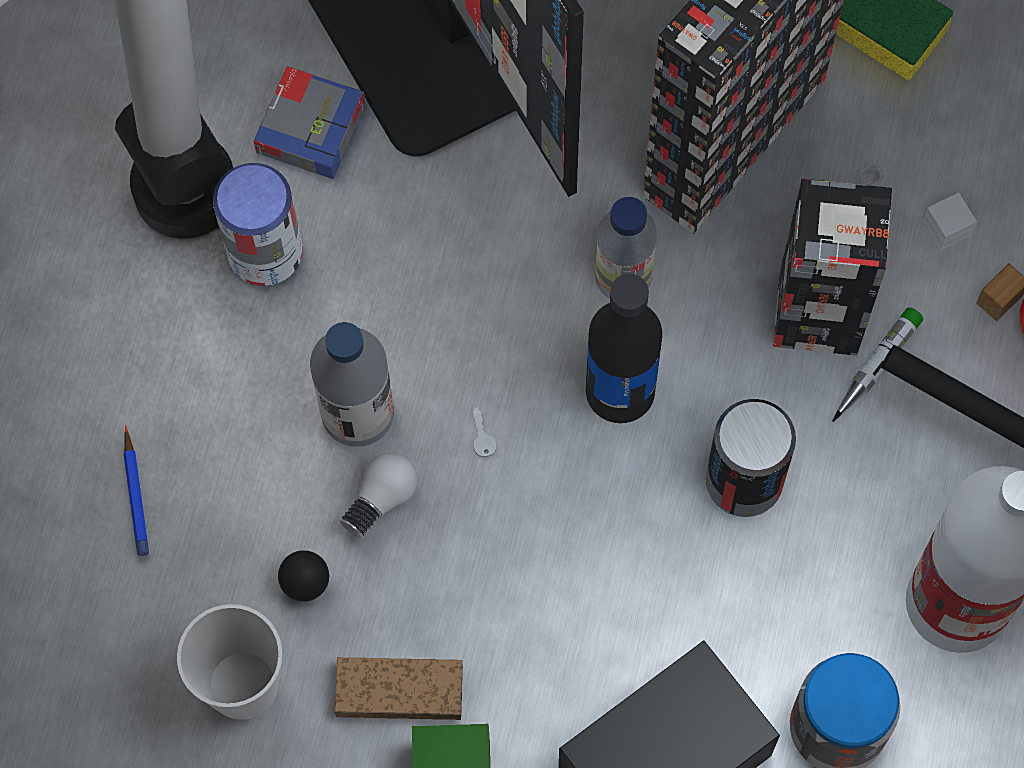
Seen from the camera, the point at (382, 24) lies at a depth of 2.40 metres.
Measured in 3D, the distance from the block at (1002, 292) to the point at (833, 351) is 0.15 metres.
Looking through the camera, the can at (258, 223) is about 2.21 metres away.
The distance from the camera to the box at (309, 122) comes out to 2.35 metres.
